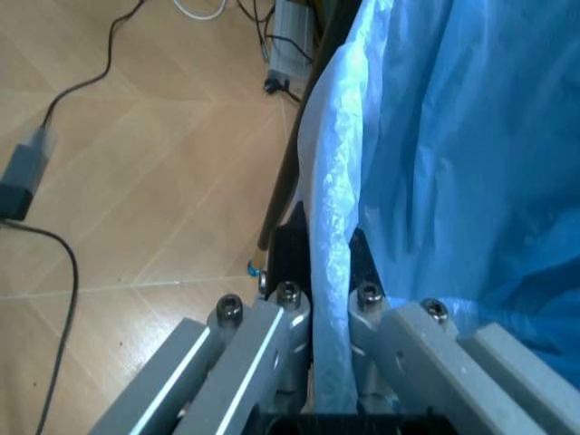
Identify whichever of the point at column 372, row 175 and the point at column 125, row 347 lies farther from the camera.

the point at column 125, row 347

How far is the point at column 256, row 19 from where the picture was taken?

~1003 millimetres

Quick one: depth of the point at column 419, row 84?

~174 millimetres

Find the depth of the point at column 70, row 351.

~579 millimetres

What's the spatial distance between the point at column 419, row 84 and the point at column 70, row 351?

~706 millimetres

